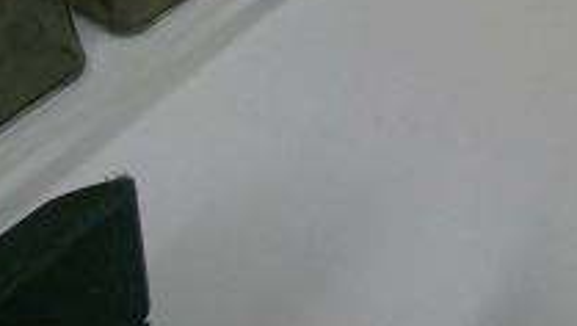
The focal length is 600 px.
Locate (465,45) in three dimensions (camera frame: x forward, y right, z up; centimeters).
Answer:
(22.6, 6.9, 4.6)

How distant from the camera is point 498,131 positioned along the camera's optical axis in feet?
0.644

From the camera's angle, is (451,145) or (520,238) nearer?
(520,238)

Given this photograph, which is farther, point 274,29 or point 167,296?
point 274,29

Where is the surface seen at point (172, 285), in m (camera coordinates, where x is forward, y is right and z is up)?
(0.166, -0.030, -0.033)

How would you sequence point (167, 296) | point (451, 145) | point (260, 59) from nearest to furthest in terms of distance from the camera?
point (167, 296) → point (451, 145) → point (260, 59)

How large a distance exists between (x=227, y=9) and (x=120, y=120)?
0.068 metres

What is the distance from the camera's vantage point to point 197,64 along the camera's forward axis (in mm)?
224

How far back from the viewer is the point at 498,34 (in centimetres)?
23.0

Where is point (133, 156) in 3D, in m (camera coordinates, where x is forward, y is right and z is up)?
(0.197, -0.047, 0.002)

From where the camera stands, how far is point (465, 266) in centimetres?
16.3

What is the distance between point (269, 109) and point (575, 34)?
129mm

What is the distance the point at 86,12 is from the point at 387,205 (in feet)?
0.452

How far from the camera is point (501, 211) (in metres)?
0.175

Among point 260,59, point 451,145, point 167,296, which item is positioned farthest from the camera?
point 260,59

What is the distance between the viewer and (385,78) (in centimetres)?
21.6

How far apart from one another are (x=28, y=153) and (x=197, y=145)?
51 millimetres

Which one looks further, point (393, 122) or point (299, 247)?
point (393, 122)

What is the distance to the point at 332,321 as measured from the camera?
156 mm

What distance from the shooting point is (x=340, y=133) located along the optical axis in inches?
7.84

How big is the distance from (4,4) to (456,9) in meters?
0.163

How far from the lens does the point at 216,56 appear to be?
0.227 metres

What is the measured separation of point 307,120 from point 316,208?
0.037 m
